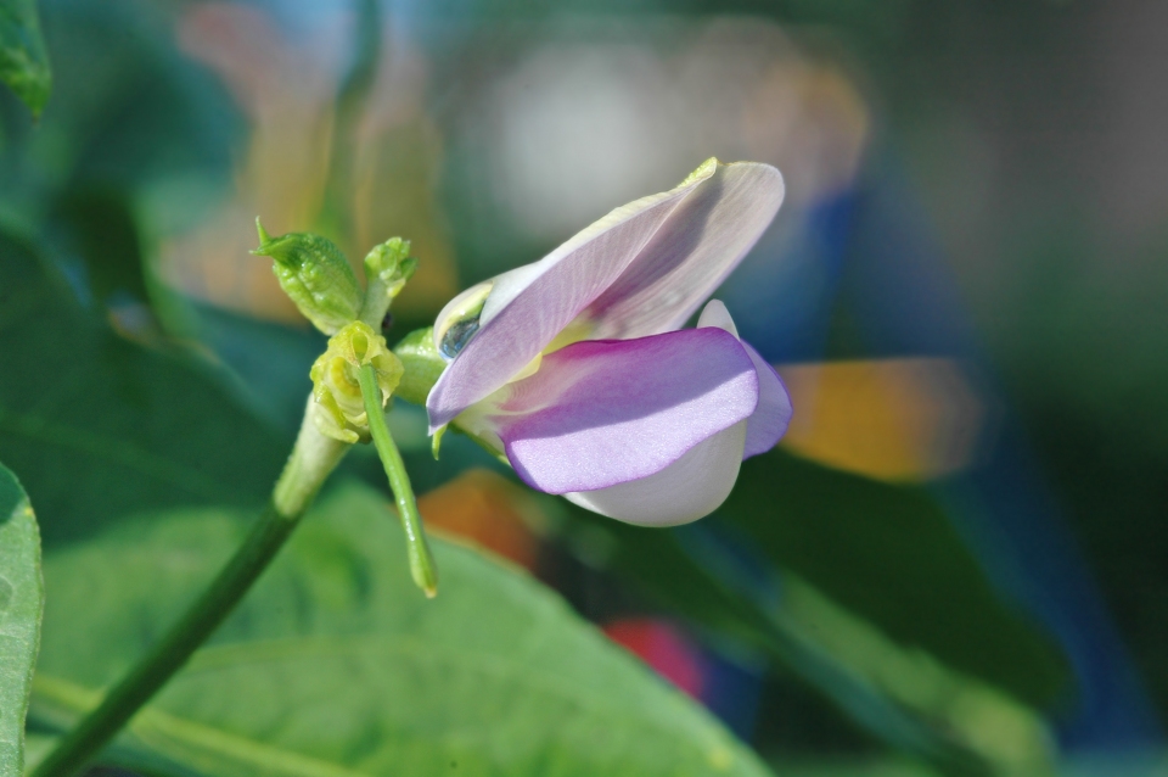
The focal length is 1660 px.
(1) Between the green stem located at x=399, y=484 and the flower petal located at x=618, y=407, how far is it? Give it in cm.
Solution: It's about 2.0 cm.
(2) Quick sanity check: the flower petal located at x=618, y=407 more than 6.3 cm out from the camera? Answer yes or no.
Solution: Yes
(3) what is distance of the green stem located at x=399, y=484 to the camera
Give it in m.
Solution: The green stem located at x=399, y=484 sits about 0.093 m away.
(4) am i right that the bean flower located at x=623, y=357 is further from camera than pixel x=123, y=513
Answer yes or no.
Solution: No
